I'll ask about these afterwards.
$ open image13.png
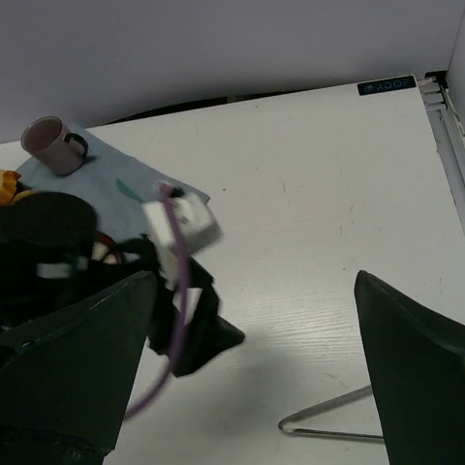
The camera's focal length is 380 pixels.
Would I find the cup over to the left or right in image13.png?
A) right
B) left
B
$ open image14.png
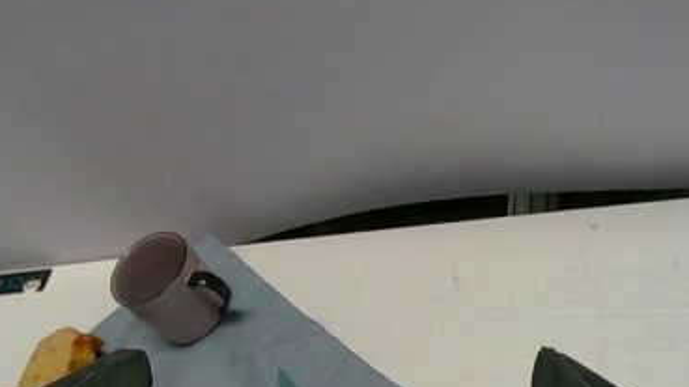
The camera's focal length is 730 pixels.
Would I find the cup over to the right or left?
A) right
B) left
B
